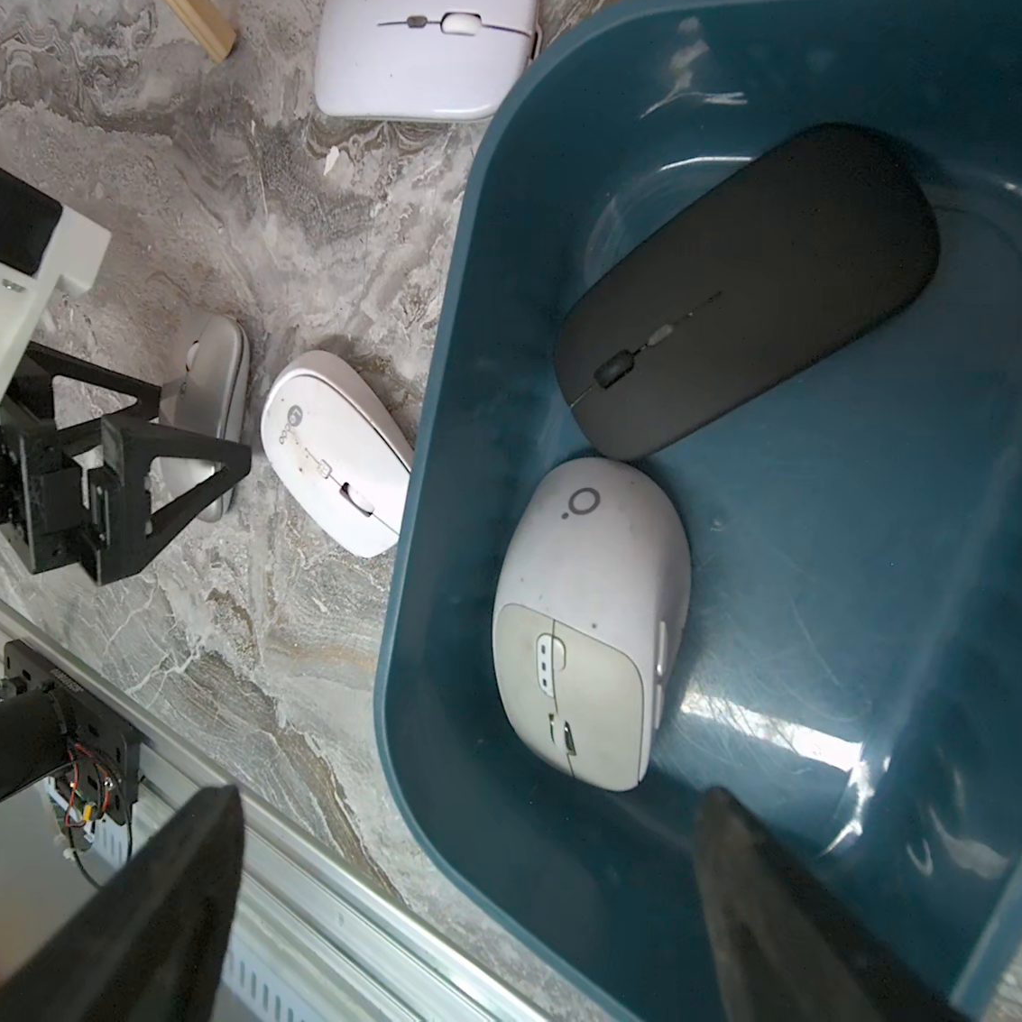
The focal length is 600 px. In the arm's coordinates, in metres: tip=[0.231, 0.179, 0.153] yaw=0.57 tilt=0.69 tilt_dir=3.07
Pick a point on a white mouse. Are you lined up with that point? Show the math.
White mouse: pixel (589, 613)
Where the gripper would land if lowered vertically: (672, 621)
Offset right in the picture ≈ -0.023 m
Offset up in the picture ≈ 0.002 m
Picture right, in the arm's axes = (cos(yaw), sin(yaw)) = (cos(0.57), sin(0.57)) = (0.842, 0.540)
Picture up, in the arm's axes = (-sin(yaw), cos(yaw)) = (-0.540, 0.842)
Move = offset right * picture right + offset up * picture up = -0.023 * (0.842, 0.540) + 0.002 * (-0.540, 0.842) = (-0.020, -0.011) m
Goal = tip + move = (0.231, 0.179) + (-0.020, -0.011) = (0.211, 0.168) m
Length of the move = sqrt((-0.020)^2 + (-0.011)^2) = 0.023 m
Lined up (within 0.02 m)? 0.023 >= 0.02, so no
